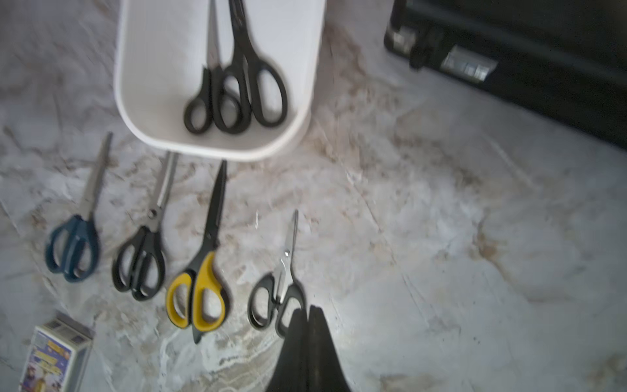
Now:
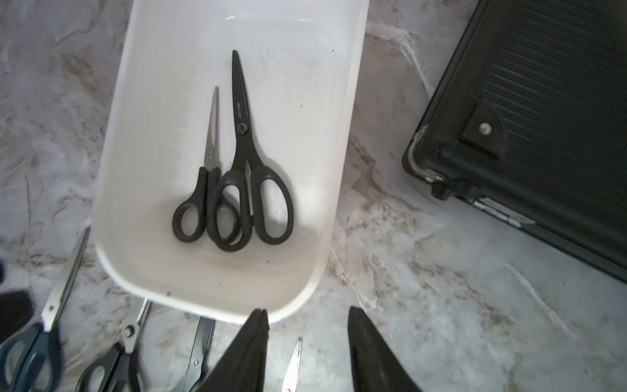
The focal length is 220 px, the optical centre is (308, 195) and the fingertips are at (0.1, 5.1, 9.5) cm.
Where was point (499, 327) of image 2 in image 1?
[470, 187]
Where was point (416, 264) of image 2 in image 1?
[397, 138]
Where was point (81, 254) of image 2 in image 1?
[106, 155]
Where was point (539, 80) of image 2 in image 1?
out of view
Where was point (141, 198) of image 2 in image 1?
[156, 94]
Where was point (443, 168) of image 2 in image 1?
[414, 21]
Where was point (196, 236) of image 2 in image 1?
[205, 128]
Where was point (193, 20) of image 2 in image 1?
out of view
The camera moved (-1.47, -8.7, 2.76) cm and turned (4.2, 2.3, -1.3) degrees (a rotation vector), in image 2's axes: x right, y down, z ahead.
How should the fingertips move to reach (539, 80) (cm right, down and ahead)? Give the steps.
In image 1: out of view, so can't triangulate
Depth by eye ≈ 12.5 cm
Right of the camera ≈ 13.2 cm
Down from the camera ≈ -6.1 cm
From the fingertips = (right, down, depth) - fingertips = (13.2, -6.1, 12.5) - (0.1, 5.1, 9.5) = (13.1, -11.2, 3.0) cm
Between the fingers? no
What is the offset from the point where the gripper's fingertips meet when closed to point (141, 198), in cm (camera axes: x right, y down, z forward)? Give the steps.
In image 1: (156, 94)
Lens distortion: small, but non-square pixels can throw off triangulation
Depth by eye ≈ 18.3 cm
Right of the camera = (x - centre x) · depth / focal length = (141 - 308) · 18.3 / 220 = -13.9 cm
Down from the camera = (y - centre y) · depth / focal length = (198 - 195) · 18.3 / 220 = 0.2 cm
From the fingertips = (right, down, depth) - fingertips = (-13.9, 0.2, 18.3) - (0.1, 5.1, 9.5) = (-14.0, -4.9, 8.8) cm
Between the fingers? no
